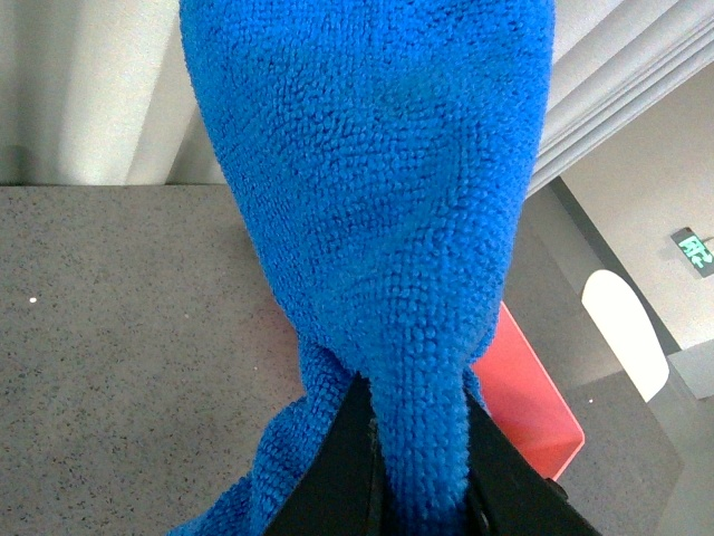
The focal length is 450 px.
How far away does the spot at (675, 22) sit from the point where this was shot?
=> About 27.3 inches.
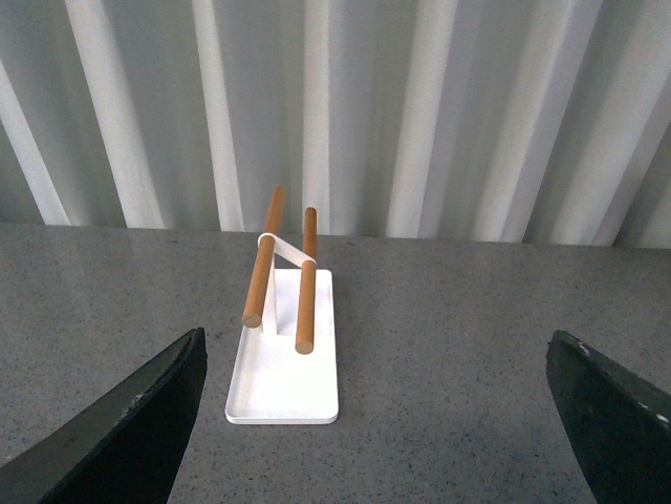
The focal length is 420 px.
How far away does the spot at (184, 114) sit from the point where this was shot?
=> About 25.1 inches.
